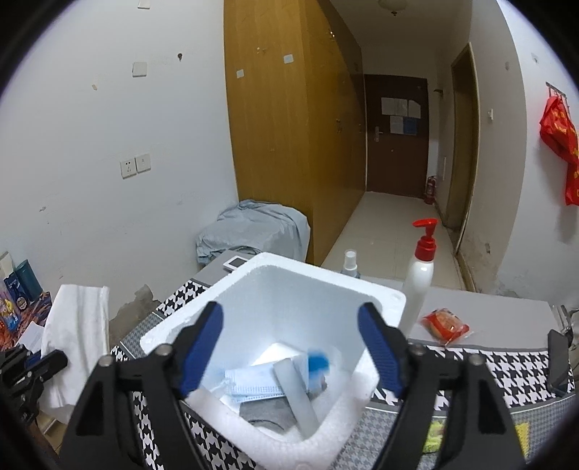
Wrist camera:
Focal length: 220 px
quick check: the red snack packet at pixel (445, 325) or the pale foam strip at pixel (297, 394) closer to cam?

The pale foam strip.

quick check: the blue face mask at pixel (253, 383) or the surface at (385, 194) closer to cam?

The blue face mask at pixel (253, 383).

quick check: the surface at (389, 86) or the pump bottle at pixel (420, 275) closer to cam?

The pump bottle at pixel (420, 275).

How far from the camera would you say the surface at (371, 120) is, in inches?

117.0 in.

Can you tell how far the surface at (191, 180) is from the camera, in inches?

46.8 in.

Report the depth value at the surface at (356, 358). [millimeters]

224 mm.

